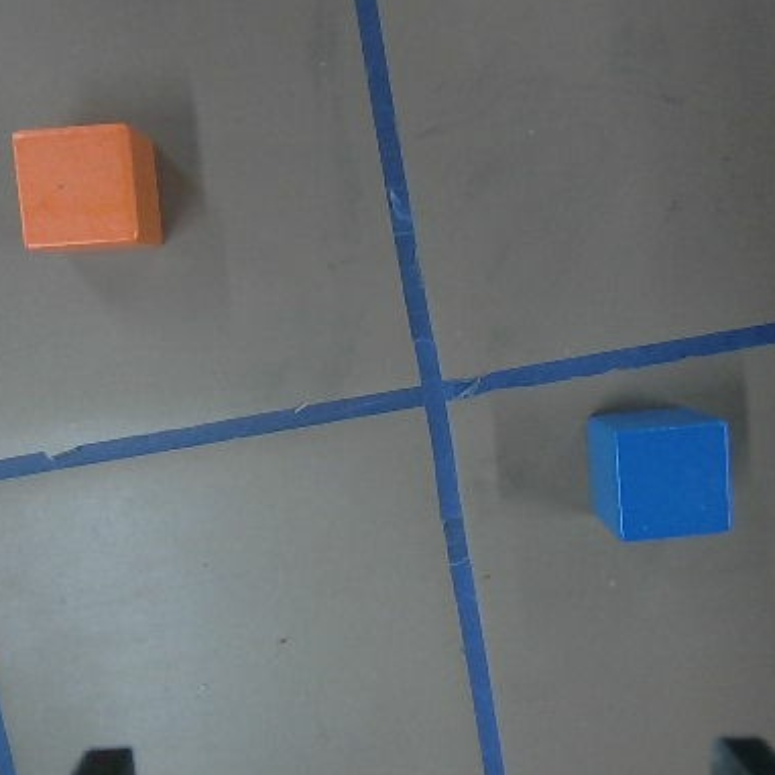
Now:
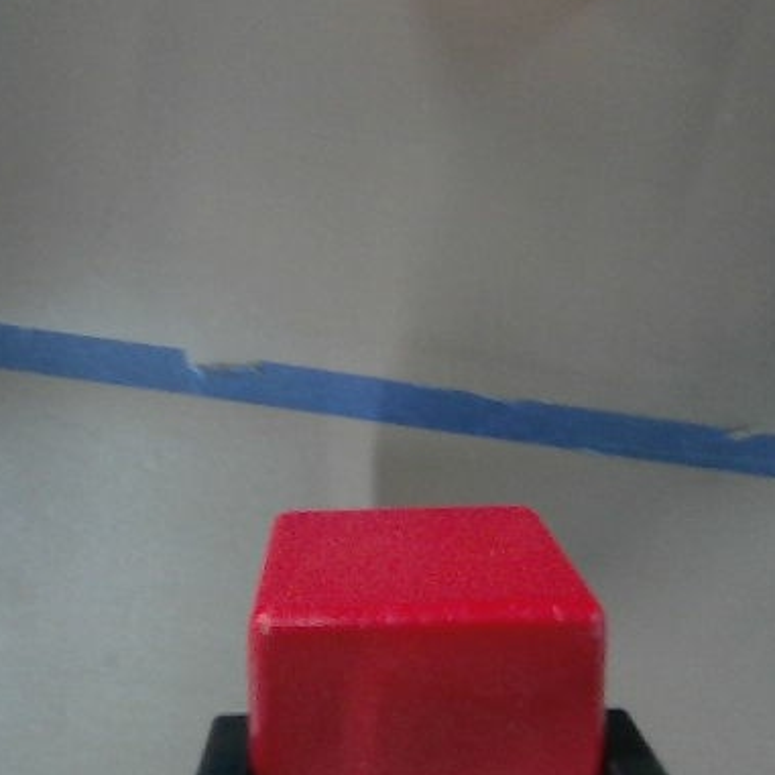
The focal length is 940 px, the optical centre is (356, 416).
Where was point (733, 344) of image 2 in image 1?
[278, 371]
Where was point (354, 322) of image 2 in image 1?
[111, 416]
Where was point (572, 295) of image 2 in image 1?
[199, 373]
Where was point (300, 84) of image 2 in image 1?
[52, 326]
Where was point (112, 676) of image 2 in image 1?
[64, 608]
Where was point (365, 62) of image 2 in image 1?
[75, 308]
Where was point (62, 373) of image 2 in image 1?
out of view
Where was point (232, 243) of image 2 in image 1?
[48, 400]
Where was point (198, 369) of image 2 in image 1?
[52, 458]
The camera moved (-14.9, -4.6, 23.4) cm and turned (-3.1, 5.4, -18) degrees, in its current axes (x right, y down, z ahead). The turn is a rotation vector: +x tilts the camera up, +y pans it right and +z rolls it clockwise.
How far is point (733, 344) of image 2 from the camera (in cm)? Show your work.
Match in image 1: (278, 371)
Lens distortion: small
With the camera's turn undone = (278, 371) rotated by (3.1, -5.4, 18) degrees = (215, 284)
Disparity in x = 215 − 733 = -518 px
Pixels from centre = 215 − 356 = -141 px
Depth = (focal length × move right − pixels from centre × move ahead) / disparity = (940 × (-14.9) − (-141) × 23.4) / (-518) = (-14006 − (-3299.4)) / (-518) = -10706.6 / (-518) = 20.7 cm
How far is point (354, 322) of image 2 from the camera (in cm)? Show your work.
Match in image 1: (111, 416)
Lens distortion: small
With the camera's turn undone = (111, 416) rotated by (3.1, -5.4, 18) degrees = (35, 273)
Disparity in x = 35 − 354 = -319 px
Pixels from centre = 35 − 356 = -321 px
Depth = (focal length × move right − pixels from centre × move ahead) / disparity = (940 × (-14.9) − (-321) × 23.4) / (-319) = (-14006 − (-7511.4)) / (-319) = -6494.6 / (-319) = 20.4 cm
